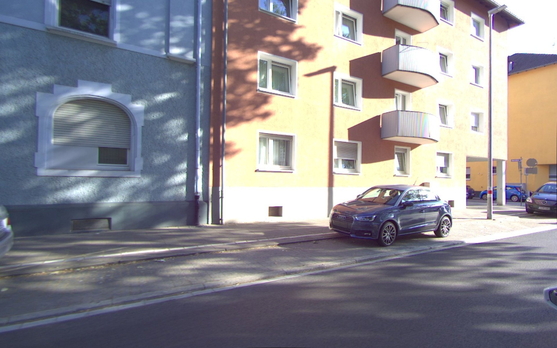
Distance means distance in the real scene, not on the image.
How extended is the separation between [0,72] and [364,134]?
11.8 meters

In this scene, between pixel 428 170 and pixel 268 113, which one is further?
pixel 428 170

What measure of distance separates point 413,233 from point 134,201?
8.06 m

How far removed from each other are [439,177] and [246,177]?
37.0ft

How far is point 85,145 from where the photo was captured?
26.0ft

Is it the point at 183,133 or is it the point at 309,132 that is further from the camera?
the point at 309,132

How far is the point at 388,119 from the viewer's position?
492 inches

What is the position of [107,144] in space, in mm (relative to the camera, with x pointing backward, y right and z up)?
(-7861, -4760, 840)

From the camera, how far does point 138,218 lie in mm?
8039

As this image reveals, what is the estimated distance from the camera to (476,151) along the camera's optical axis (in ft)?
57.1

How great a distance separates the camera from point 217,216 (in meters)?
9.14

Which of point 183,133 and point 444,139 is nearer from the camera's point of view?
point 183,133

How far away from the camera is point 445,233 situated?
8.33 metres

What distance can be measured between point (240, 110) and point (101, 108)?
13.1 ft

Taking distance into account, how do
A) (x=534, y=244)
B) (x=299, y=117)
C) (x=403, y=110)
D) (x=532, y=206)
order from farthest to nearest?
1. (x=532, y=206)
2. (x=403, y=110)
3. (x=299, y=117)
4. (x=534, y=244)

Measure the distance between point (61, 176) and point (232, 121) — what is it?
485cm

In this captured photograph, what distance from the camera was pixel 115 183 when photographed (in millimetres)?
7770

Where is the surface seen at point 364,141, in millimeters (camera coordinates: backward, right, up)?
(-12489, 3677, 1465)

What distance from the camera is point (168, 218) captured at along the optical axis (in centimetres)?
837

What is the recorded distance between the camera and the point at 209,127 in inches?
355

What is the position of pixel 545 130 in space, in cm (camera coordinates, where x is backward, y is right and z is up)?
(-2719, 2521, 421)

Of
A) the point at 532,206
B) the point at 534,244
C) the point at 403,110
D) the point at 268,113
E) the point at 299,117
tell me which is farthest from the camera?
the point at 532,206

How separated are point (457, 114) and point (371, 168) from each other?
7.73 meters
